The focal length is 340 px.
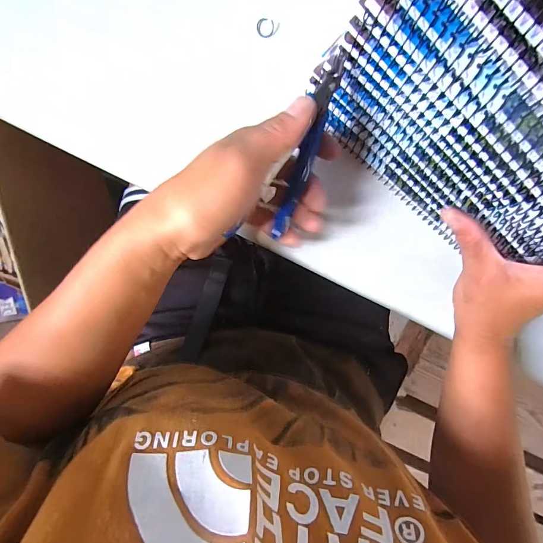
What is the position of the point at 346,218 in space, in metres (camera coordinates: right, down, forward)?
(0.063, -0.044, 0.282)

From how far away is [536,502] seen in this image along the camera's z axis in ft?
3.498

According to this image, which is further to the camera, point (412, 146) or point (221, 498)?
point (412, 146)

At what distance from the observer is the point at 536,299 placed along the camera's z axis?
0.222m

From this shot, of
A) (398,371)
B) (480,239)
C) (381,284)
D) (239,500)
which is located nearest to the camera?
(239,500)

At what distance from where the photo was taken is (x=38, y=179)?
0.413 meters

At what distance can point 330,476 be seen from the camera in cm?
20.2

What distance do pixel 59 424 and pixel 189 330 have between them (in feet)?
0.535

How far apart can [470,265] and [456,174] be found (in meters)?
0.063

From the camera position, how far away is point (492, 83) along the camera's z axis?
15.6cm

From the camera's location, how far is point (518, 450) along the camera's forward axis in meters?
0.256

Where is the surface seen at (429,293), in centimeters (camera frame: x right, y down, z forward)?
(13.9, 2.0, 29.4)

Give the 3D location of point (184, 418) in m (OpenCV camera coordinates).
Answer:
(-0.053, 0.090, 0.205)

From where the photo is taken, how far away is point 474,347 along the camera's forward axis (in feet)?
0.844

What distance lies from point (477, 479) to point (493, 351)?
0.320 feet

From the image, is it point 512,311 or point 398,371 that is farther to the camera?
point 398,371

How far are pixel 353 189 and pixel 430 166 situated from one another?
62mm

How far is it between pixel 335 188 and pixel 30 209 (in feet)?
1.241

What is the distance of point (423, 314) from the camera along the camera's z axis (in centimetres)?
29.8

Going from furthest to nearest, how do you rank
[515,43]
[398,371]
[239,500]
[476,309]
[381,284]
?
1. [398,371]
2. [381,284]
3. [476,309]
4. [239,500]
5. [515,43]

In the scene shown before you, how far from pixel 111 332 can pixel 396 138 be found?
230 mm

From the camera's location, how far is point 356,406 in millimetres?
379

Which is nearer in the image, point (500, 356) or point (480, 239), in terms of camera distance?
point (480, 239)
